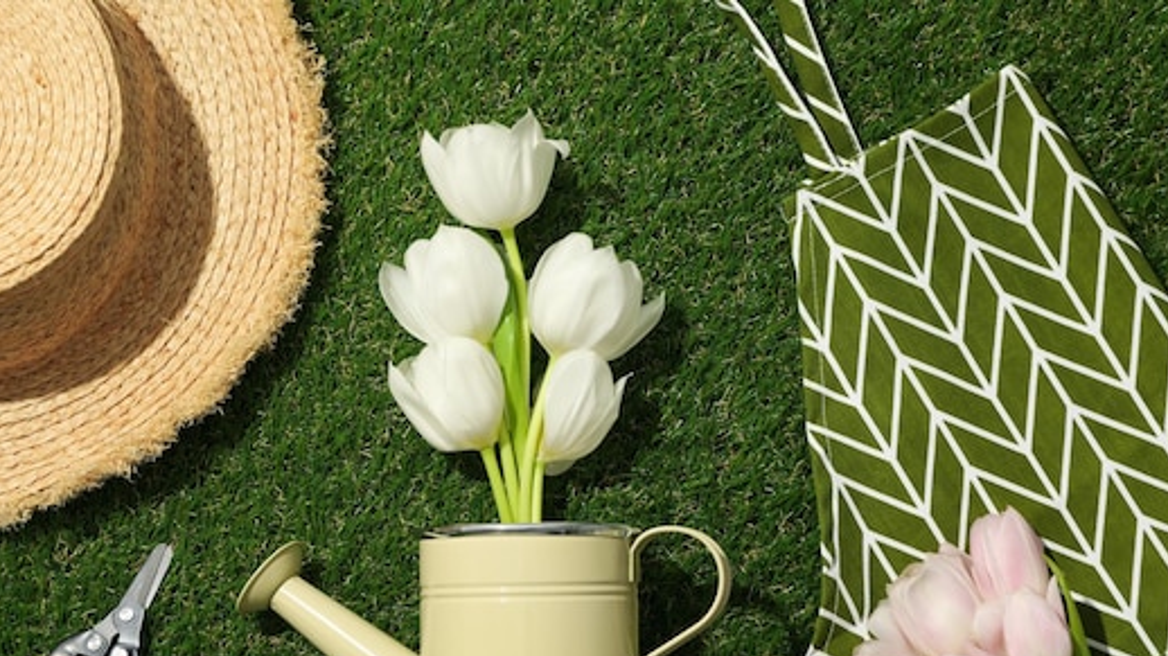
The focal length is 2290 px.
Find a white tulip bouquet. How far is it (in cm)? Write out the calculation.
Position in the image: (510, 316)
Opposite edges: (483, 127), (537, 519)
Size in pixels = √((537 - 483)² + (519 - 127)²) = 396 px
Actual size ≈ 19.5 cm
Depth = focal length · actual size / size in pixels = 2290 · 19.5 / 396 = 112.8 cm
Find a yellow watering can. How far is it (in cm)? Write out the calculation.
Position in the image: (506, 641)
Opposite edges: (240, 609), (695, 636)
Size in pixels = √((695 - 240)² + (636 - 609)²) = 456 px
Actual size ≈ 21.7 cm
Depth = focal length · actual size / size in pixels = 2290 · 21.7 / 456 = 109.0 cm
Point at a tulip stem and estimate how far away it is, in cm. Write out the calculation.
Position in the image: (517, 384)
Opposite edges: (512, 228), (521, 521)
Size in pixels = √((521 - 512)² + (521 - 228)²) = 293 px
Actual size ≈ 14.6 cm
Depth = focal length · actual size / size in pixels = 2290 · 14.6 / 293 = 114.1 cm
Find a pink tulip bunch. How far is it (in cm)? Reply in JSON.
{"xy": [966, 648], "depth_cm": 105.2}
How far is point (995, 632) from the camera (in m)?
1.050
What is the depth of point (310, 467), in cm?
119.9
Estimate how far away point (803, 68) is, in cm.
118.1
